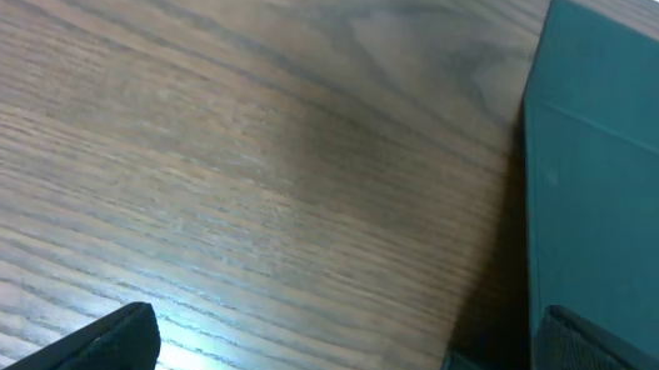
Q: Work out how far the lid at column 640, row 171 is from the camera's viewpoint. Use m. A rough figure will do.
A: About 0.26 metres from the camera.
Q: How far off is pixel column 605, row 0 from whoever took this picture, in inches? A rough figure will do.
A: Close to 11 inches.
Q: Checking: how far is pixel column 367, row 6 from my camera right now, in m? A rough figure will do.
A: 0.25 metres from the camera.
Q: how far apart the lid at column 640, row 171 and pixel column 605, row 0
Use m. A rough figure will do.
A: Looks like 0.12 metres.
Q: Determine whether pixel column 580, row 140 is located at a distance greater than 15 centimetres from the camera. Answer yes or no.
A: Yes.
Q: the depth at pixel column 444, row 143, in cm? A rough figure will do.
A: Maybe 25 centimetres.
